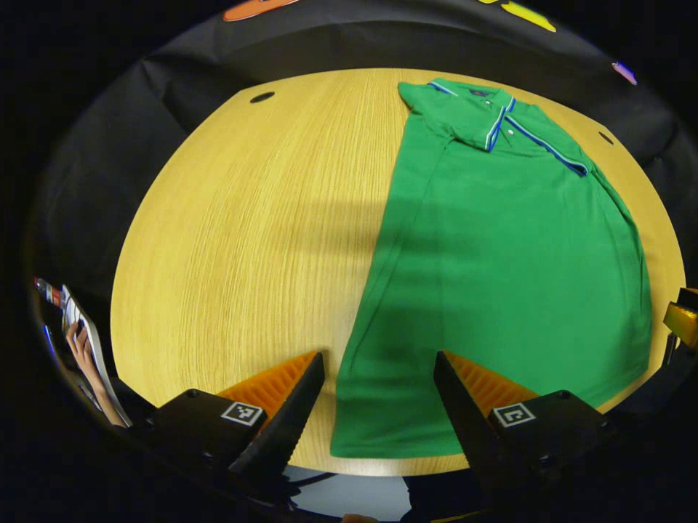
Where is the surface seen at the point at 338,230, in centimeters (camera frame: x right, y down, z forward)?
(-0.9, -2.9, 18.8)

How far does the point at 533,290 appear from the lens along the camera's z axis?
0.467 ft

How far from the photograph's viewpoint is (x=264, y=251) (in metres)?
0.19

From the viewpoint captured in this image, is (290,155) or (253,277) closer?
(253,277)

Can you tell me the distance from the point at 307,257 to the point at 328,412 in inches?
5.37

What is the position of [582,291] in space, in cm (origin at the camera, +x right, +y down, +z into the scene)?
(20.9, 3.1, 12.9)

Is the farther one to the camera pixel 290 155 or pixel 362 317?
pixel 290 155

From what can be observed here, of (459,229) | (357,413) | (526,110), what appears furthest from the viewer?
(526,110)

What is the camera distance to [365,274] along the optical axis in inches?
6.69

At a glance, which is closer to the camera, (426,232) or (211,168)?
(426,232)

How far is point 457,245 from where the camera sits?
6.58 inches

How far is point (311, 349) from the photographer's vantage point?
155mm

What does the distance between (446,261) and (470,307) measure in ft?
0.14

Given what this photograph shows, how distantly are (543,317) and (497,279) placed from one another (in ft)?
0.19

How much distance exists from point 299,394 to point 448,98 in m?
0.44

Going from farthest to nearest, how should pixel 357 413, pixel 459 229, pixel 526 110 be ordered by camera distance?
pixel 526 110, pixel 459 229, pixel 357 413

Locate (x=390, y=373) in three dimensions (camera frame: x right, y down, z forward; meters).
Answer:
(0.025, 0.087, 0.140)

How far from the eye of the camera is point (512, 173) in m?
0.18

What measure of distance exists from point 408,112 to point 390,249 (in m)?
0.24

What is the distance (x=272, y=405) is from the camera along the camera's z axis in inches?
3.24

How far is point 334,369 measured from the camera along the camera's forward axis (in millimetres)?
148

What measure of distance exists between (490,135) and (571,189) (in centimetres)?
12.7

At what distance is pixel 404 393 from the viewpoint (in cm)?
13.3
